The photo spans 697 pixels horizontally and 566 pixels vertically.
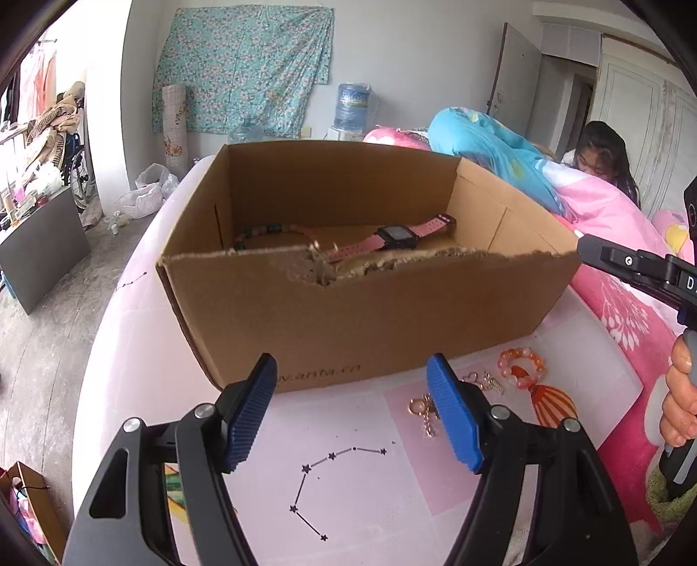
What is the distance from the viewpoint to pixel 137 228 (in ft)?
3.687

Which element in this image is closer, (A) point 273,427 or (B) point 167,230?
(A) point 273,427

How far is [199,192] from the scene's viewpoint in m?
0.141

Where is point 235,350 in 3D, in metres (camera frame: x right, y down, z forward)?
(-0.058, 0.029, 0.125)

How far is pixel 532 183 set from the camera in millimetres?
476

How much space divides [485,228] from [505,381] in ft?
0.609

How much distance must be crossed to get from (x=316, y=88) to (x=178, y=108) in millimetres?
1049

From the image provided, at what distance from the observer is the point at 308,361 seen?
14.7cm

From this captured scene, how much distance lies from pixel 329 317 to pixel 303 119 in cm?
217.9

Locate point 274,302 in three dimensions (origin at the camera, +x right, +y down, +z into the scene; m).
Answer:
(-0.031, 0.004, 0.109)

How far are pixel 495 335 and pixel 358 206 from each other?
21.9 centimetres

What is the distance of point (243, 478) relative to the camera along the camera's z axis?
12.1 cm

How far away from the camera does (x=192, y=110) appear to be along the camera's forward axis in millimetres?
1396

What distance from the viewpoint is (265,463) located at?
13.2 cm

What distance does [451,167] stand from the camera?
0.309 m

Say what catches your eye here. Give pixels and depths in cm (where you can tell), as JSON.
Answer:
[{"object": "person", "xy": [606, 153]}, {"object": "pink-strapped watch", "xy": [394, 238], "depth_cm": 29.9}, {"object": "pink bead bracelet", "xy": [521, 364]}, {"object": "mat", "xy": [357, 479], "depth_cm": 13.1}, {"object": "blue blanket", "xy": [488, 144], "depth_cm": 46.7}, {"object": "open cardboard box", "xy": [357, 314], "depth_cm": 12.7}]

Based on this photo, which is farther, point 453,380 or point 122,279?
point 122,279

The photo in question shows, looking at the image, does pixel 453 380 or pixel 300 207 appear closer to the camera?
pixel 453 380
